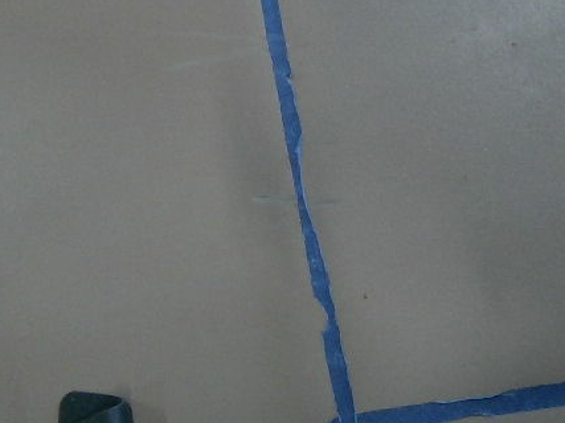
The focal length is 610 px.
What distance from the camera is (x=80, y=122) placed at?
38.3cm

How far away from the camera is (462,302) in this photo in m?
0.278

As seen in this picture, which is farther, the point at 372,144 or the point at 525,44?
the point at 372,144

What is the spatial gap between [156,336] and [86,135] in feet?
0.424

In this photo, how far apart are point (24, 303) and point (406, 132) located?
254 millimetres

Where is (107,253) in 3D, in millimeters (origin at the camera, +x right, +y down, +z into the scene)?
(-101, 24, 366)

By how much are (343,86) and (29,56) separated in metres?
0.217

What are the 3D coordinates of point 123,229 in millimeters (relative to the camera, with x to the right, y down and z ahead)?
(-91, 10, 362)

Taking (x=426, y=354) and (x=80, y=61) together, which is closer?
(x=426, y=354)

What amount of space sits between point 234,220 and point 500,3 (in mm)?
173

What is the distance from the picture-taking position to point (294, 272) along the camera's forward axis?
31.5cm

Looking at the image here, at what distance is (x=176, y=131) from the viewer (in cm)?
35.3

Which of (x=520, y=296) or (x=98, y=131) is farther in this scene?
(x=98, y=131)

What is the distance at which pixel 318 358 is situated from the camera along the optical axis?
30.6 centimetres

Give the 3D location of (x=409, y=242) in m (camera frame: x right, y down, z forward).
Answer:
(0.061, 0.015, 0.291)

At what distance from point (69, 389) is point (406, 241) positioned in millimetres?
216

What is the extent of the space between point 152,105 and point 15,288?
14.4 cm

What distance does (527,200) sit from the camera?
0.270 metres

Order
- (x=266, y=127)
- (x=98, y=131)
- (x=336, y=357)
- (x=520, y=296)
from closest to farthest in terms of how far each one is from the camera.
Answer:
(x=520, y=296), (x=336, y=357), (x=266, y=127), (x=98, y=131)

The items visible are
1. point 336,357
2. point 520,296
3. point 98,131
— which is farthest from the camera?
point 98,131

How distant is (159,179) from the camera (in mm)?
355

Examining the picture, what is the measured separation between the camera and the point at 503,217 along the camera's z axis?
10.78 inches

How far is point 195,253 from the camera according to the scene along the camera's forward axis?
1.117ft
